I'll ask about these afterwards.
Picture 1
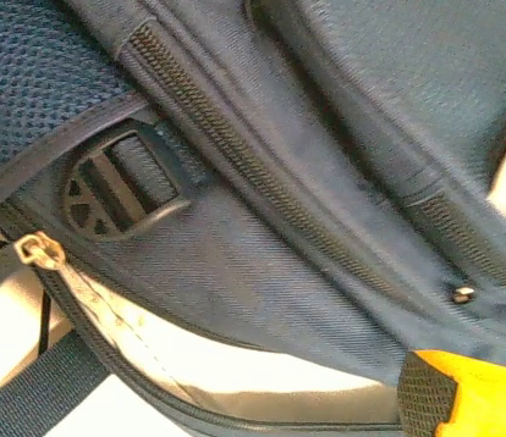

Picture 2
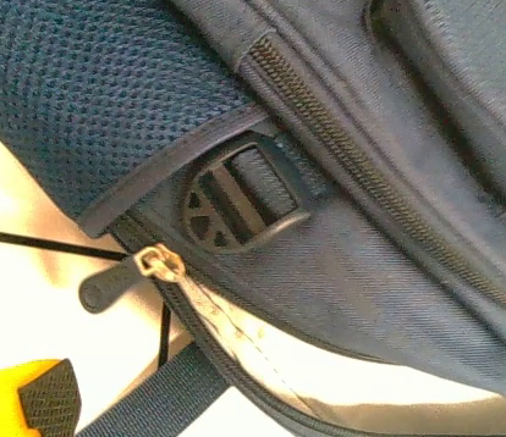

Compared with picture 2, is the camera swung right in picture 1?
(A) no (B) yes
(B) yes
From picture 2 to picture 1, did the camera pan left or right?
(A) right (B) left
(A) right
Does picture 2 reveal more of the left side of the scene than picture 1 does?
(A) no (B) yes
(B) yes
